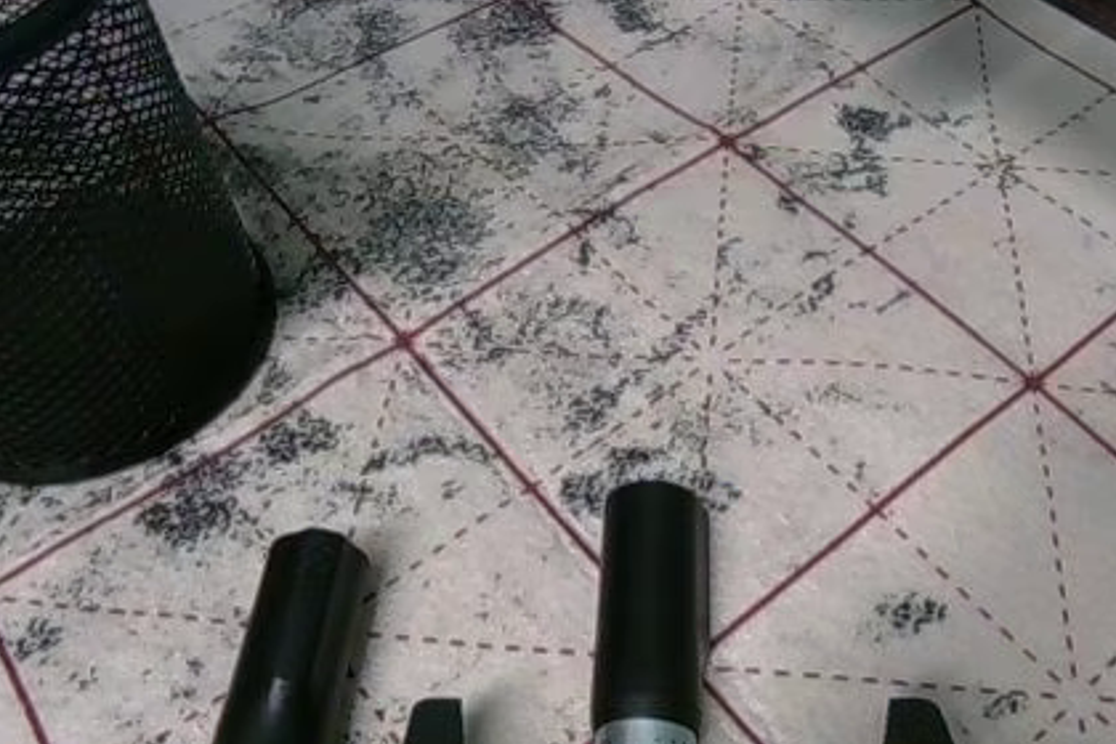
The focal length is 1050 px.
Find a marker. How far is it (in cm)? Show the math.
Pixel: (652, 599)
Edge pixels: (595, 712), (701, 716)
Apparent size = √((701 - 595)² + (716 - 712)²) = 106 px
Real size ≈ 1.8 cm
Depth = focal length · real size / apparent size = 1050 · 1.8 / 106 = 17.8 cm
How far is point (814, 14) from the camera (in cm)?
31.3
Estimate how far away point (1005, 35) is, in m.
0.304
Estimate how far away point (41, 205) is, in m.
0.175
